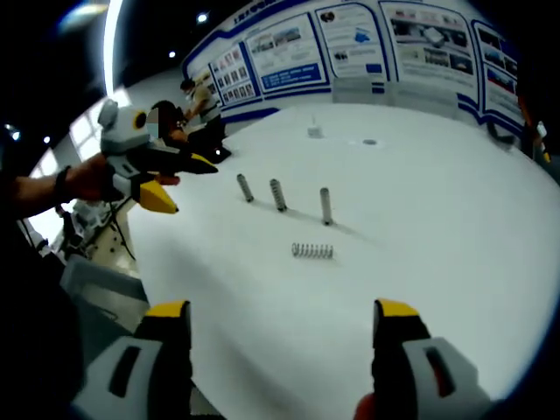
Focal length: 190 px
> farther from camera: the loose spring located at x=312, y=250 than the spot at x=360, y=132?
Nope.
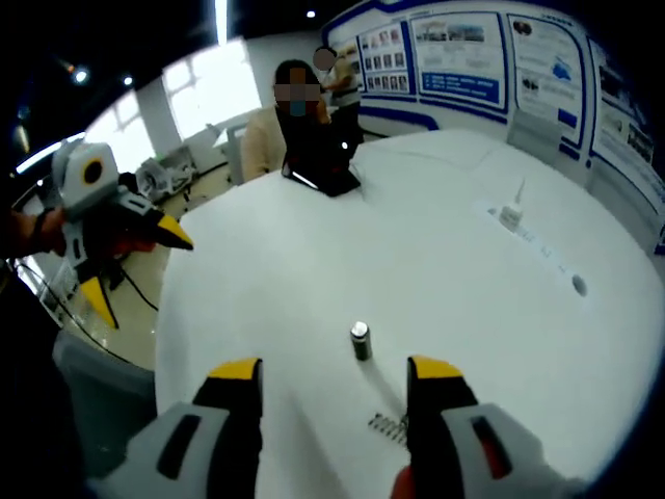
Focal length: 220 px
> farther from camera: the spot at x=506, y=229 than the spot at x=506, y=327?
Yep.
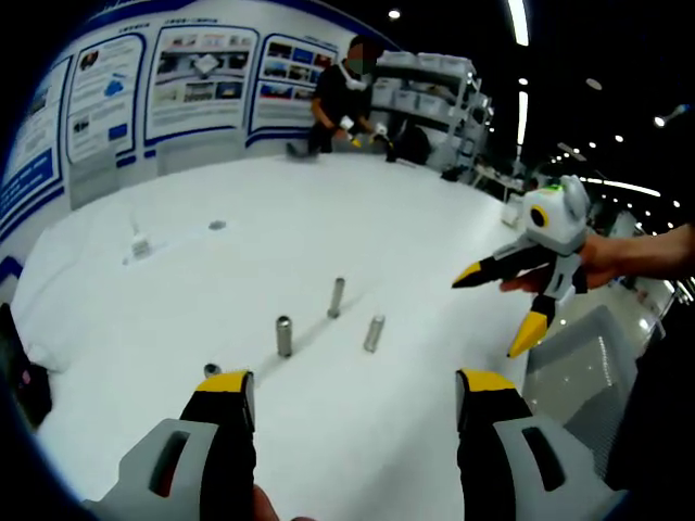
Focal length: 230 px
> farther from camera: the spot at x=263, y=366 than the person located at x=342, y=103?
Nope.
